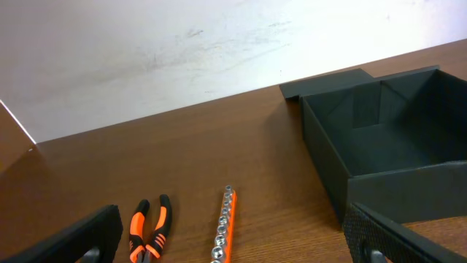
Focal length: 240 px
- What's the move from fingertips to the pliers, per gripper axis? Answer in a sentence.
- The fingertips need to go 9.1 cm to the left, 16.7 cm down and 11.2 cm forward.
